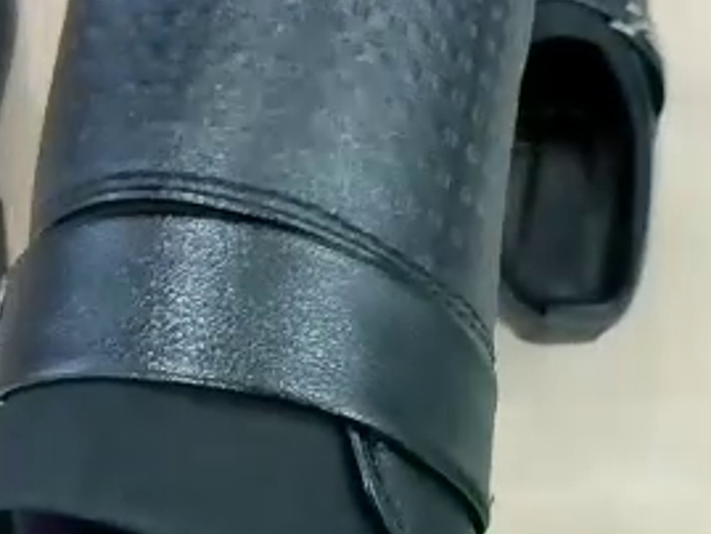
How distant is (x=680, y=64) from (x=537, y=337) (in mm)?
150

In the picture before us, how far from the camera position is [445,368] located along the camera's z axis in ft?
0.372

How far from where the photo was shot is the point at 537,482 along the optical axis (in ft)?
1.450

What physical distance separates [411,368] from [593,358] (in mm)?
343

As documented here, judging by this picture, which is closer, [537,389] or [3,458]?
[3,458]

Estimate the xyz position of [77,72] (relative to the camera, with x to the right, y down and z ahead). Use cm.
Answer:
(-3.8, -2.6, 12.5)

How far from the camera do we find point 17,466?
0.101m

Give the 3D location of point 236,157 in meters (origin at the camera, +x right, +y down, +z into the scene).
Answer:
(-0.014, -0.013, 0.110)

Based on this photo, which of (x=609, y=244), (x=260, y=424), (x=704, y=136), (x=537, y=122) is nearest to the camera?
(x=260, y=424)

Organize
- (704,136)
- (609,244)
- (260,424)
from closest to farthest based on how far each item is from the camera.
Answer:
(260,424)
(609,244)
(704,136)

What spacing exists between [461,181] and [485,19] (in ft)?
0.080

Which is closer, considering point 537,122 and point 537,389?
point 537,122

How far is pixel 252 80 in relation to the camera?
11.3cm

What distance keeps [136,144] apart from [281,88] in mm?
19

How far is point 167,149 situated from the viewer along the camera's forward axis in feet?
0.368

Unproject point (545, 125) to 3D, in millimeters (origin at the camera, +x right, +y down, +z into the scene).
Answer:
(78, -60, 393)

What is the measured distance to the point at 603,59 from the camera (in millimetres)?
334

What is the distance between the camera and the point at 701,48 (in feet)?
1.369

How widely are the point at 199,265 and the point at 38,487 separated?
30 mm

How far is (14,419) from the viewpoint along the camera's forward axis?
0.106 m

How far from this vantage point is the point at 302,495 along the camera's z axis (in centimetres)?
9.8

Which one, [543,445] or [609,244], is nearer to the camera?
[609,244]
